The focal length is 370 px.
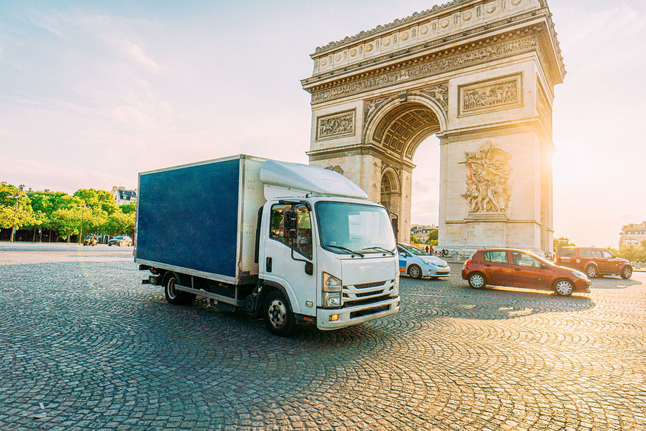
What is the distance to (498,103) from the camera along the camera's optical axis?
21.1 meters

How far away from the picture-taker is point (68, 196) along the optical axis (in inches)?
2462

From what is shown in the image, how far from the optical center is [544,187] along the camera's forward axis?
25.2 m

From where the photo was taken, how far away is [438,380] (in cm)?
406

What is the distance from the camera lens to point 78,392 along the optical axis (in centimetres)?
355

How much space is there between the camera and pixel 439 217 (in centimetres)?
2334

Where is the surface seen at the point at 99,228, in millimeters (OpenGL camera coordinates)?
(-39031, -2229, -64688)

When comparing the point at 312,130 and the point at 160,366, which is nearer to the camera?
the point at 160,366

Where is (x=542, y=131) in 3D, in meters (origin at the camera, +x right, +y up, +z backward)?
(12.95, 4.97, -21.86)

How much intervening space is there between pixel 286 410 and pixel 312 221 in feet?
8.66

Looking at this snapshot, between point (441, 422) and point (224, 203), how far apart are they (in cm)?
458

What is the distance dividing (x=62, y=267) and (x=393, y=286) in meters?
14.3

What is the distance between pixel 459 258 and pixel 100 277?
693 inches

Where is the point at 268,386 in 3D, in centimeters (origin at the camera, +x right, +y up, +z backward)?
(-56, -175, -380)

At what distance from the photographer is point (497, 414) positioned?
3324 millimetres

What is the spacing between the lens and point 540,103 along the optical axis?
2225cm

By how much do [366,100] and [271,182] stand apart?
22.5 m

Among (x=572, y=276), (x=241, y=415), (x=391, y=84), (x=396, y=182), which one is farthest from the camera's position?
(x=396, y=182)

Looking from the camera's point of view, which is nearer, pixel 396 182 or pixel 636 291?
pixel 636 291

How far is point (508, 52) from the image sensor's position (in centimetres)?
2088

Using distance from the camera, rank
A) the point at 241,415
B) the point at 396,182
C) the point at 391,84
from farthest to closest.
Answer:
the point at 396,182, the point at 391,84, the point at 241,415

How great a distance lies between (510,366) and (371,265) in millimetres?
2124

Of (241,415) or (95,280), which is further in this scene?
(95,280)
